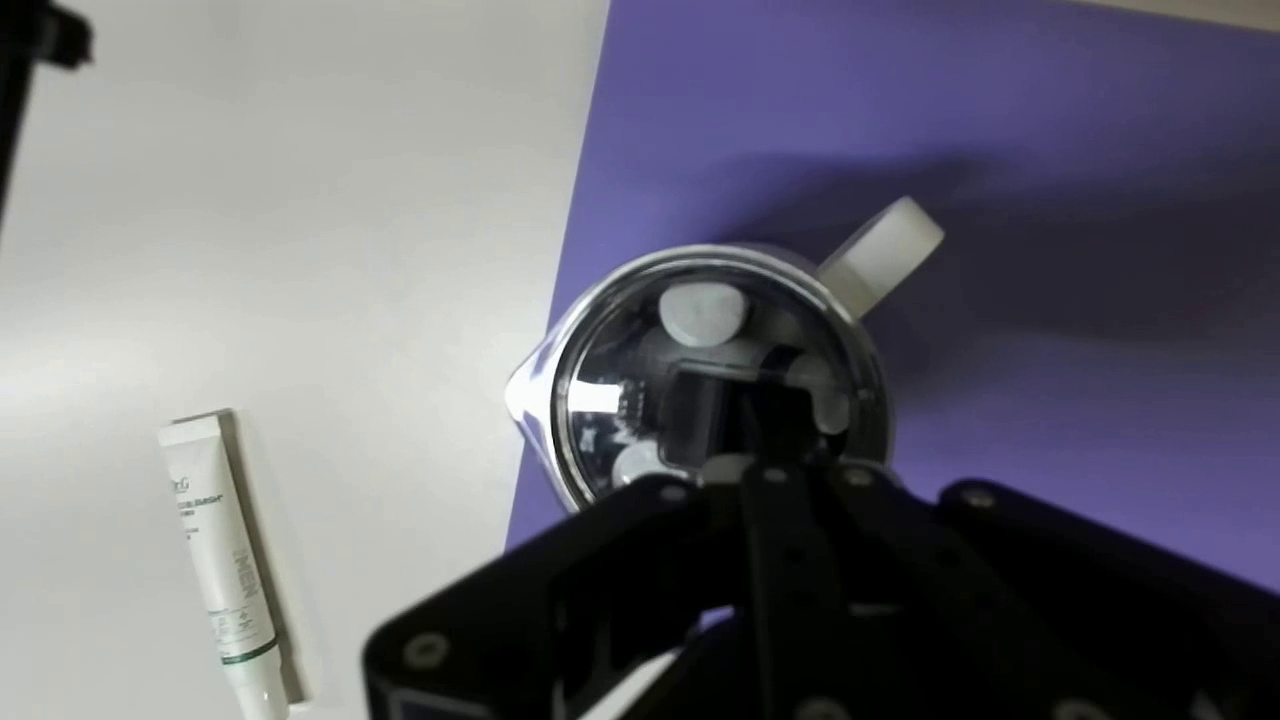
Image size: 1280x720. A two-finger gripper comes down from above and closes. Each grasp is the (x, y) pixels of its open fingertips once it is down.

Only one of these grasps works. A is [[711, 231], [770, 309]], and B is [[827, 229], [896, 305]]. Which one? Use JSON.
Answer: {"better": "B", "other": "misses"}

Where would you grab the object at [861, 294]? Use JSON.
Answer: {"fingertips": [[830, 204], [923, 304]]}

